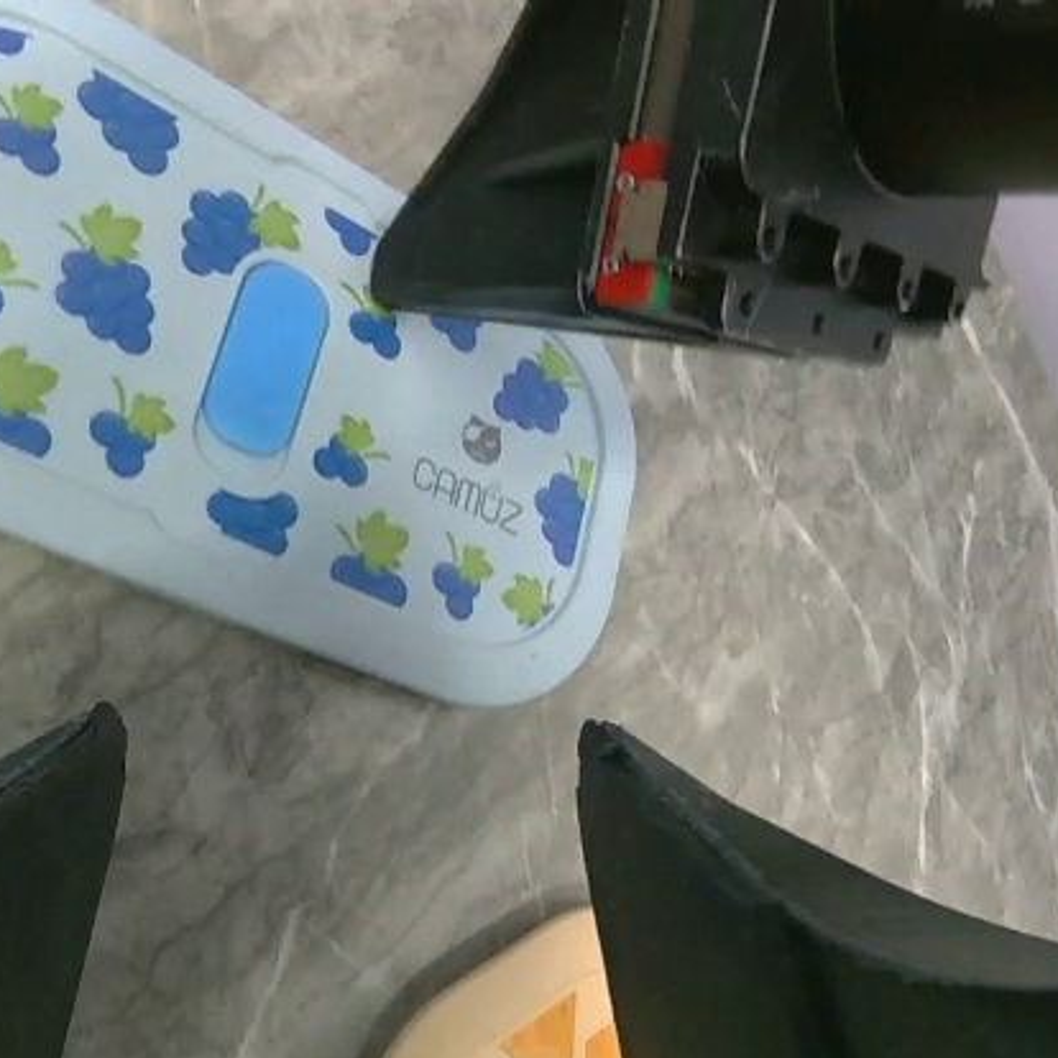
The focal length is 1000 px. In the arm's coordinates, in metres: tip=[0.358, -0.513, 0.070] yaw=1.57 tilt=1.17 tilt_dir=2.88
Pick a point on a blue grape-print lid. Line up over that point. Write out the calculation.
Blue grape-print lid: at (190, 359)
Going straight down, the gripper lands at: (225, 758)
Offset right in the picture ≈ -0.016 m
Offset up in the picture ≈ 0.072 m
Picture right, in the arm's axes = (cos(yaw), sin(yaw)) = (cos(1.57), sin(1.57)) = (0.001, 1.000)
Picture up, in the arm's axes = (-sin(yaw), cos(yaw)) = (-1.000, 0.001)
Move = offset right × picture right + offset up × picture up = -0.016 × (0.001, 1.000) + 0.072 × (-1.000, 0.001) = (-0.072, -0.016) m
New position = tip + move = (0.358, -0.513) + (-0.072, -0.016) = (0.286, -0.529) m
Length of the move = √((-0.072)² + (-0.016)²) = 0.074 m
Lined up before the move (within 0.02 m)? 0.074 ≥ 0.02, so no
